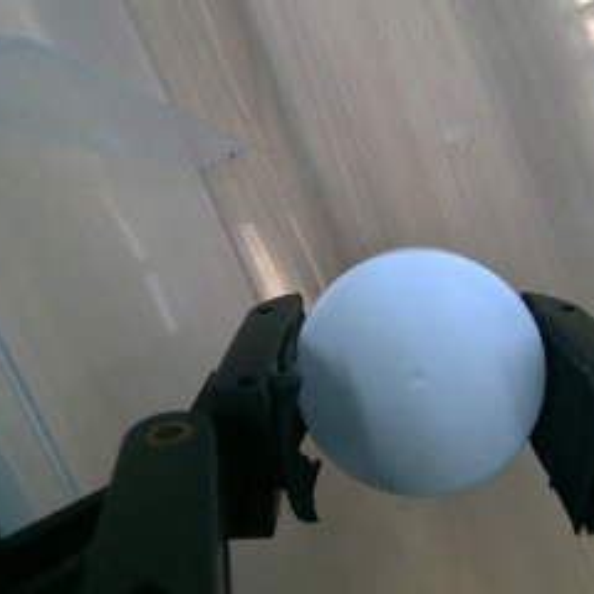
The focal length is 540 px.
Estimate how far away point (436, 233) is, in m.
0.148
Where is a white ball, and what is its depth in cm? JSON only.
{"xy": [424, 370], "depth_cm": 8.5}
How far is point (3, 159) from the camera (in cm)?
15.2
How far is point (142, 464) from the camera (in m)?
0.062
